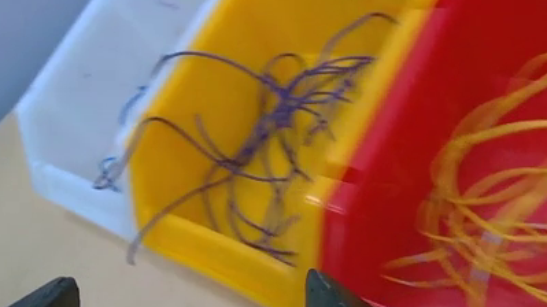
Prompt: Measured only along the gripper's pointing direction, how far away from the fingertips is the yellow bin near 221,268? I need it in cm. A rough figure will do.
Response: 8cm

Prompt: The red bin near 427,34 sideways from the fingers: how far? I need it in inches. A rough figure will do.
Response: right 4in

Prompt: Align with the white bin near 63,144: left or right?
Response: left

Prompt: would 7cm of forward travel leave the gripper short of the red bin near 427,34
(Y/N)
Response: Y

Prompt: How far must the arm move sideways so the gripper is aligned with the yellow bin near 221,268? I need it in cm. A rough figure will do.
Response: right 1cm

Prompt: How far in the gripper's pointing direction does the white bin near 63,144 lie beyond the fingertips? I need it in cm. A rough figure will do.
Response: 21cm

